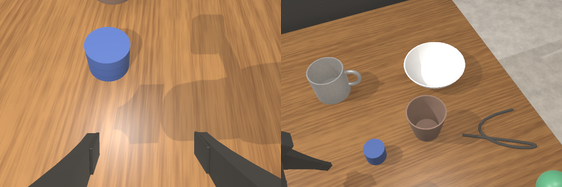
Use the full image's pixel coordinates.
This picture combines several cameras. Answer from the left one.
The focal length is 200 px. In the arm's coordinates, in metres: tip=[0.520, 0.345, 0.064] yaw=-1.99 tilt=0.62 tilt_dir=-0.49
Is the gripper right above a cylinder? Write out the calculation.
Cylinder: pixel (107, 53)
Going straight down, the gripper lands at: (141, 152)
Offset right in the picture ≈ -0.033 m
Offset up in the picture ≈ 0.085 m
Picture right, in the arm's axes = (cos(yaw), sin(yaw)) = (cos(-1.99), sin(-1.99)) = (-0.407, -0.913)
Picture up, in the arm's axes = (-sin(yaw), cos(yaw)) = (0.913, -0.407)
Move = offset right × picture right + offset up × picture up = -0.033 × (-0.407, -0.913) + 0.085 × (0.913, -0.407) = (0.091, -0.004) m
New position = tip + move = (0.520, 0.345) + (0.091, -0.004) = (0.611, 0.341) m
Length of the move = √(0.091² + (-0.004)²) = 0.091 m
Lined up (within 0.02 m)? 0.091 ≥ 0.02, so no
